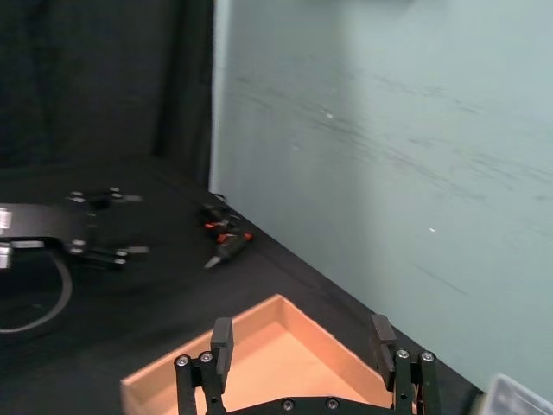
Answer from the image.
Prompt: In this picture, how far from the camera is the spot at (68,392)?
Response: Somewhere near 31.6 centimeters.

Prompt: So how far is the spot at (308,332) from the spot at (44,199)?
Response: Roughly 51.1 centimeters in a straight line.

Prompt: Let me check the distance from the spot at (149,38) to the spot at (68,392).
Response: Straight line: 77.4 centimeters.

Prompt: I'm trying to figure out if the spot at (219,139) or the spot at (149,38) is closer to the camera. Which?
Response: The spot at (149,38) sits closer.

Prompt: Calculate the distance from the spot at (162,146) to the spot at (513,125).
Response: I'd say 82.7 centimeters.

